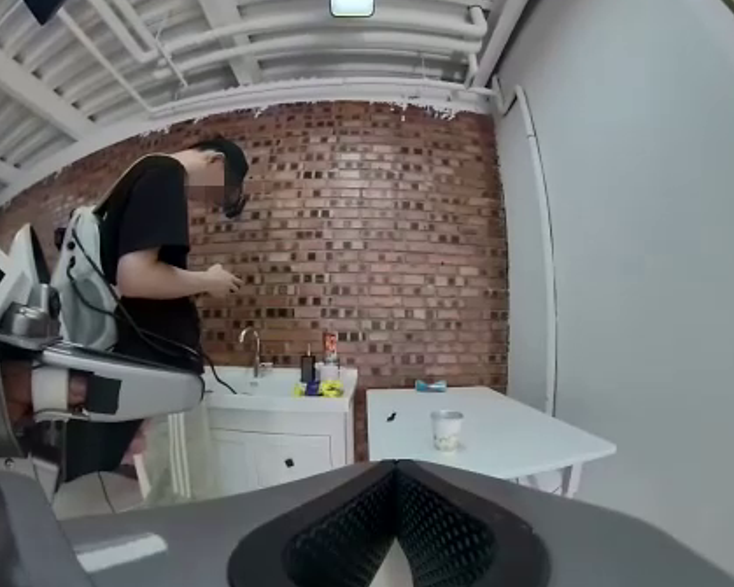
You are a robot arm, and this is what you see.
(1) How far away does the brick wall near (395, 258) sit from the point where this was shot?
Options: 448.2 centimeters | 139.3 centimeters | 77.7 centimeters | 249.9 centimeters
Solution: 139.3 centimeters
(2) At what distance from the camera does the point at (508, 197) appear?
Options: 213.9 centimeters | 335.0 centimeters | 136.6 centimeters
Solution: 136.6 centimeters
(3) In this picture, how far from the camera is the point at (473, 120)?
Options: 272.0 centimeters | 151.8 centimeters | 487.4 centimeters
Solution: 151.8 centimeters
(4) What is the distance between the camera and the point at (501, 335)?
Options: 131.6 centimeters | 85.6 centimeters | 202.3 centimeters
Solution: 131.6 centimeters
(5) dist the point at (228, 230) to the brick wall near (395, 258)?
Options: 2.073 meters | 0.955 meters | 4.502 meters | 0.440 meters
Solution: 0.955 meters
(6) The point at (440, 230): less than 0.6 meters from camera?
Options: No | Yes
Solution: No
